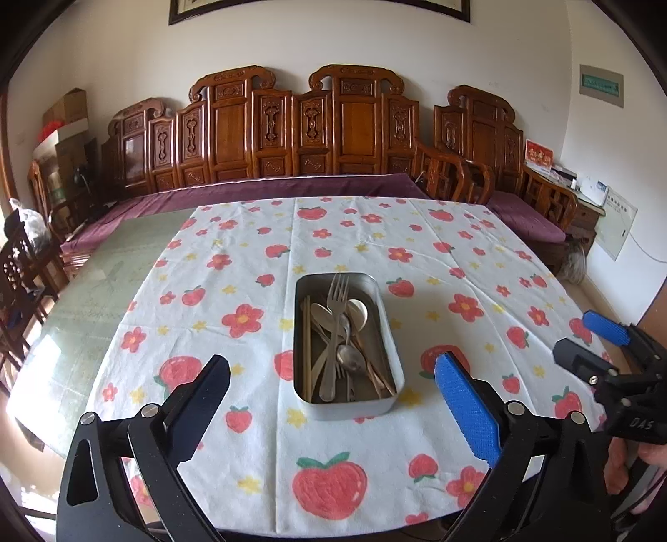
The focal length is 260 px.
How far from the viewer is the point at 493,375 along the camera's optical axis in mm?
309

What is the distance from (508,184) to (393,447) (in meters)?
1.741

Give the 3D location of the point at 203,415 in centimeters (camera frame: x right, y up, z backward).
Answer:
(-5.1, -5.2, -8.2)

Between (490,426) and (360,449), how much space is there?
0.762 ft

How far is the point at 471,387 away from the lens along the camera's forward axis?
0.082 meters

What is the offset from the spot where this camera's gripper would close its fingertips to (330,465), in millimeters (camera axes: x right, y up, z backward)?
(-2, -165, -100)

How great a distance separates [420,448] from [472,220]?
675 millimetres

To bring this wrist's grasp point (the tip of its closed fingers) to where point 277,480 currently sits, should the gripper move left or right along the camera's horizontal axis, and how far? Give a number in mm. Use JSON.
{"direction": "left", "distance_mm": 60}

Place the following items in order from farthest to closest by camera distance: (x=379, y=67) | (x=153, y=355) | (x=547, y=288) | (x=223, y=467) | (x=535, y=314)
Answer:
(x=379, y=67), (x=547, y=288), (x=535, y=314), (x=153, y=355), (x=223, y=467)

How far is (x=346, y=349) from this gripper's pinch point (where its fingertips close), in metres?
0.192

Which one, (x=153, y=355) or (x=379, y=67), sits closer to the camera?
(x=153, y=355)

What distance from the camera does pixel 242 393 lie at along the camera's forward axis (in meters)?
0.295

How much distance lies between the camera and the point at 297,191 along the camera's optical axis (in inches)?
42.65

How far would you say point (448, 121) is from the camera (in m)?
1.169

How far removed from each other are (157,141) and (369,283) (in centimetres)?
159.3

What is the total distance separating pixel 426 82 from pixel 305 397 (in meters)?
1.622

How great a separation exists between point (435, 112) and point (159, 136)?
1.648 m

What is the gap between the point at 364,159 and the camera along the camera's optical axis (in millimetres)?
1274

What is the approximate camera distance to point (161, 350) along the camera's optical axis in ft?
1.089

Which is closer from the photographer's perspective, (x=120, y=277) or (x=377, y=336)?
(x=377, y=336)

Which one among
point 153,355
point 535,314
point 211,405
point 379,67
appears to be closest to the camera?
point 211,405

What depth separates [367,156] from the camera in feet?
4.161

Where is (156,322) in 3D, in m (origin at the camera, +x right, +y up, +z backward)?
(-0.312, -0.069, -0.373)

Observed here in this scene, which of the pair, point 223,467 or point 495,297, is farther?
point 495,297

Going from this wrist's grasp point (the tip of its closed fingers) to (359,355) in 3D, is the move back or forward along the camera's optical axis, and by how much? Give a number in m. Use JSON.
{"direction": "forward", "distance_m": 0.179}

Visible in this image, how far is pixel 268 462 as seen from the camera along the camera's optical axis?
22.8 cm

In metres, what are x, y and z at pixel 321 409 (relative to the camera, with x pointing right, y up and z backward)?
(-0.012, -0.131, -0.244)
